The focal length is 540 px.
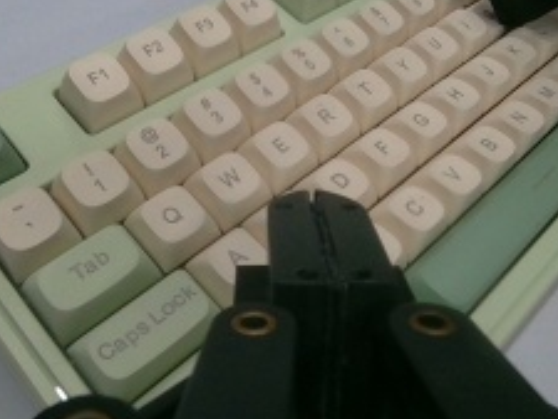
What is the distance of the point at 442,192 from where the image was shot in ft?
0.501

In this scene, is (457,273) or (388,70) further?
(388,70)

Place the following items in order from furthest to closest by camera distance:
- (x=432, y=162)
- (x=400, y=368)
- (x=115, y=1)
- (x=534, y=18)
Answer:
1. (x=115, y=1)
2. (x=534, y=18)
3. (x=432, y=162)
4. (x=400, y=368)

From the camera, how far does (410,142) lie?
163 mm

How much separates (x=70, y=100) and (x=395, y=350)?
11.9cm

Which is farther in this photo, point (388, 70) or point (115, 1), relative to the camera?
point (115, 1)

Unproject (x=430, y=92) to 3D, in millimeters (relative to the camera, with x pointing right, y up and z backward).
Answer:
(49, 38, -176)

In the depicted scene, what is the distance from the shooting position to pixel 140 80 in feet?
0.504

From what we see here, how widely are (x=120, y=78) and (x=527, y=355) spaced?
0.464ft

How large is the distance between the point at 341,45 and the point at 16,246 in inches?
4.54

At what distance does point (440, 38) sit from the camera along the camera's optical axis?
19.0cm

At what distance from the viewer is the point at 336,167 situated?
0.150 m

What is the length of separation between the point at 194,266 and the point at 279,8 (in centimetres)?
10.7

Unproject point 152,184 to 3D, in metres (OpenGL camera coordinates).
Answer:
(-0.033, 0.006, -0.138)

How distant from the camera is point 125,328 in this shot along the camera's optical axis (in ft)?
0.382

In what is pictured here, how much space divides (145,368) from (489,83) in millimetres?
142

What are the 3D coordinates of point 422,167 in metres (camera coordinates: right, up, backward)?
(0.042, 0.013, -0.161)

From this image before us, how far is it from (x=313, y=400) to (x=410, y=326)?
0.75 inches

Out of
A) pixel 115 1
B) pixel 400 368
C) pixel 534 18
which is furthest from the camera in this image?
pixel 115 1

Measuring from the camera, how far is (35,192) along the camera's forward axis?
0.413 feet

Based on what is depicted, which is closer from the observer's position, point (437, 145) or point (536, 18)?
point (437, 145)

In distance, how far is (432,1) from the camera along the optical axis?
19.8 cm

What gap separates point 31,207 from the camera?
4.88 inches
